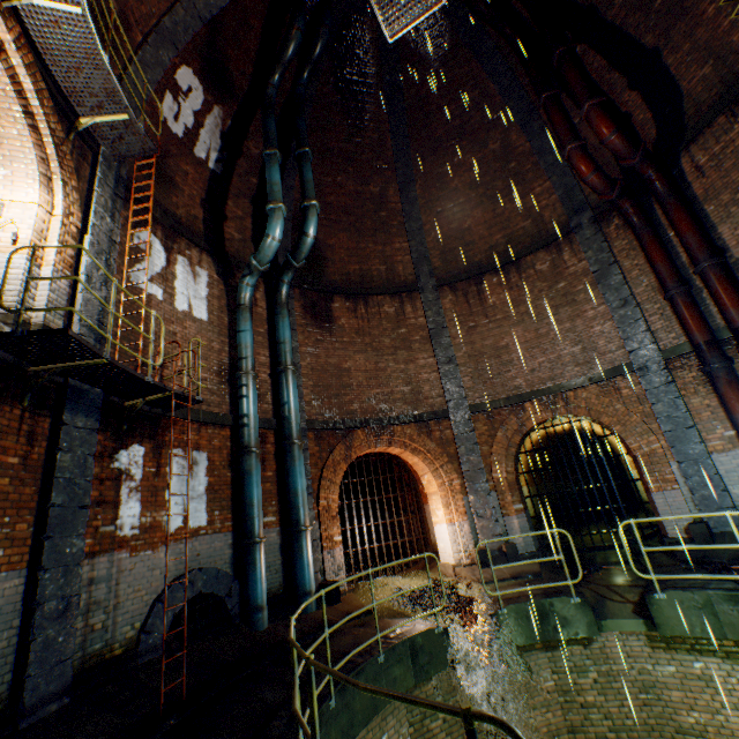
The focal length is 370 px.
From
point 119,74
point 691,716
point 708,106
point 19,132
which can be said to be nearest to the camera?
point 19,132

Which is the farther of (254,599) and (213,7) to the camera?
(213,7)

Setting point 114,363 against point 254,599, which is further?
point 254,599

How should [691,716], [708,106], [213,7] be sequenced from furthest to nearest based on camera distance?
1. [213,7]
2. [708,106]
3. [691,716]

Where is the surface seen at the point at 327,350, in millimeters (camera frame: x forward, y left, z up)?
(12375, 1412, 638)

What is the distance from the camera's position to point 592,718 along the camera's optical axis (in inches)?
272

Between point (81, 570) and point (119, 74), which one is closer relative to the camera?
point (81, 570)

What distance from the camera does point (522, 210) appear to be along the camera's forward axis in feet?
43.9

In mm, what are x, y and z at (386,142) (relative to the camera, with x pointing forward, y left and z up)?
(14156, -641, 8693)

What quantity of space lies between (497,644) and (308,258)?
12235 millimetres

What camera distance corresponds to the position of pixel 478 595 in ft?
28.6

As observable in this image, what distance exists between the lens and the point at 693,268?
31.2 feet

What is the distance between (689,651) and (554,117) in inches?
493

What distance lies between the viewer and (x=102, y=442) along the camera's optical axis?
6324 mm

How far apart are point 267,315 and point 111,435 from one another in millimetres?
5903

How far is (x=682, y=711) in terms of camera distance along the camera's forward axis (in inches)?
255

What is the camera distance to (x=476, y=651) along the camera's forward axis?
7207mm

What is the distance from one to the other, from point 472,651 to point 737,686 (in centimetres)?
423

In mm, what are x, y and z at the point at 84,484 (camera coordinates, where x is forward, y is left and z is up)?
(5629, 4336, -1750)

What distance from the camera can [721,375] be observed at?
336 inches

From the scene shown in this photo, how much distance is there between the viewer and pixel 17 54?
5523 mm

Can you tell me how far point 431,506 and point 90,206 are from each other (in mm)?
11623

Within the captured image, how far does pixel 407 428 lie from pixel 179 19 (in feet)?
41.1
